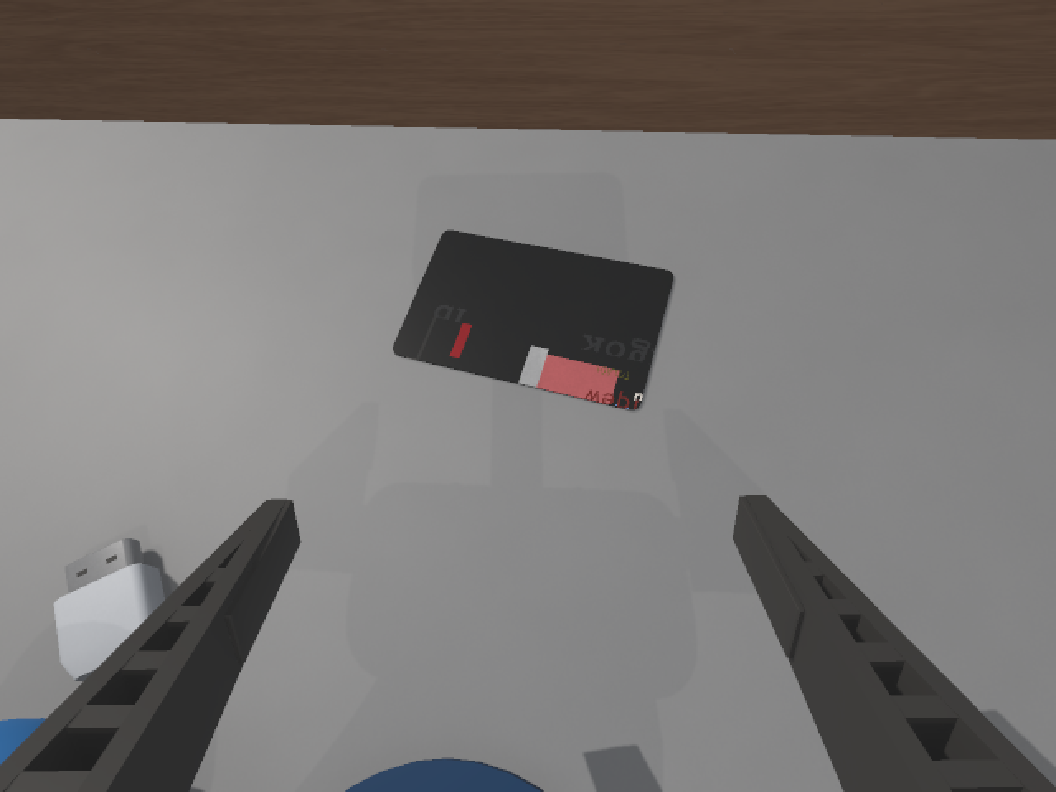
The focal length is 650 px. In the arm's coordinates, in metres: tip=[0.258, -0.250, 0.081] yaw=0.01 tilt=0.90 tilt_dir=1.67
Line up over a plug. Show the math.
Plug: pixel (104, 604)
Going straight down, the gripper lands at: (544, 573)
Error right in the image ≈ -0.124 m
Error up in the image ≈ -0.007 m
Image right, in the arm's axes = (cos(yaw), sin(yaw)) = (cos(0.01), sin(0.01)) = (1.000, 0.010)
Image up, in the arm's axes = (-sin(yaw), cos(yaw)) = (-0.010, 1.000)
Move = error right × image right + error up × image up = -0.124 × (1.000, 0.010) + (-0.007) × (-0.010, 1.000) = (-0.124, -0.008) m
Goal = tip + move = (0.258, -0.250) + (-0.124, -0.008) = (0.134, -0.258) m
Length of the move = √((-0.124)² + (-0.008)²) = 0.124 m
Lined up already (within 0.02 m)? 0.124 ≥ 0.02, so no
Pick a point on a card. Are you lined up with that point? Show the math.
Card: pixel (538, 317)
Going straight down, the gripper lands at: (544, 573)
Error right in the image ≈ 0.000 m
Error up in the image ≈ 0.085 m
Image right, in the arm's axes = (cos(yaw), sin(yaw)) = (cos(0.01), sin(0.01)) = (1.000, 0.010)
Image up, in the arm's axes = (-sin(yaw), cos(yaw)) = (-0.010, 1.000)
Move = error right × image right + error up × image up = 0.000 × (1.000, 0.010) + 0.085 × (-0.010, 1.000) = (-0.001, 0.085) m
Goal = tip + move = (0.258, -0.250) + (-0.001, 0.085) = (0.257, -0.165) m
Length of the move = √((-0.001)² + 0.085²) = 0.085 m
Lined up (within 0.02 m)? 0.085 ≥ 0.02, so no
